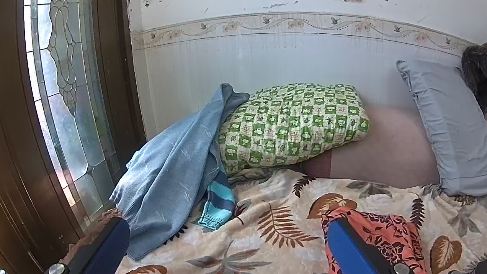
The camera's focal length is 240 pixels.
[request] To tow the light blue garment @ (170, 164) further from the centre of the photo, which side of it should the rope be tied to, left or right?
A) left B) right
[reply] A) left
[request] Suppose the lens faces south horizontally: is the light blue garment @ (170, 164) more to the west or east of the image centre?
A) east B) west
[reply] A) east
